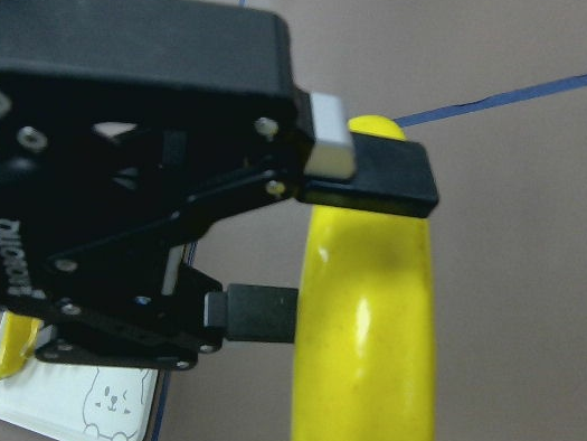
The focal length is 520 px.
[request] Pixel column 188, row 156 is how far from pixel column 384, row 273? (in centimetres)
[reply] 5.7
[request] is pixel column 24, row 291 behind pixel column 40, row 135 depth-wise
(yes/no)
[reply] Yes
[request] From where this photo was taken, how far away is pixel column 552, row 440? (in centimetres)
[reply] 29.1
[request] I need to know: is pixel column 384, row 273 nearer the camera than pixel column 531, row 167 is? (yes/no)
[reply] Yes
[request] what depth is pixel column 188, row 156 at
(in centimetres)
[reply] 11.8
[request] Estimate the distance between the camera and pixel column 469, row 199. (in centimetres)
[reply] 37.3
